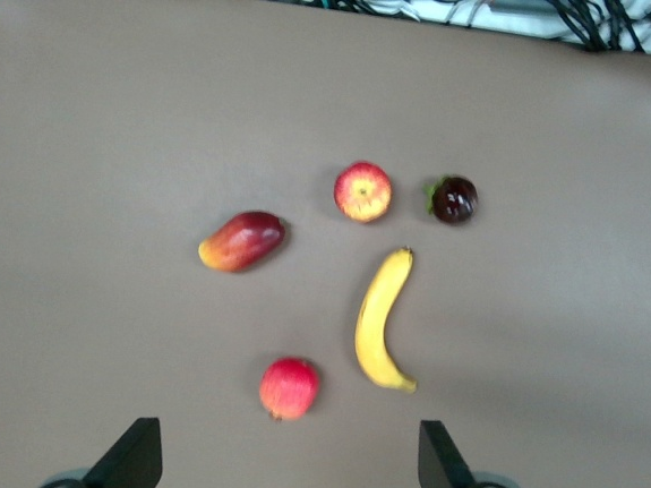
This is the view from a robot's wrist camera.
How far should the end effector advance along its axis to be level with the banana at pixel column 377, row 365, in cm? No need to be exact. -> Still 41 cm.
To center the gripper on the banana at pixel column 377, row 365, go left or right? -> Right.
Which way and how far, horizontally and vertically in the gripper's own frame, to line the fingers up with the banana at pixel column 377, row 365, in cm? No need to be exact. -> It's 9 cm right and 9 cm down.
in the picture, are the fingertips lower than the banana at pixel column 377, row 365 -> Yes.
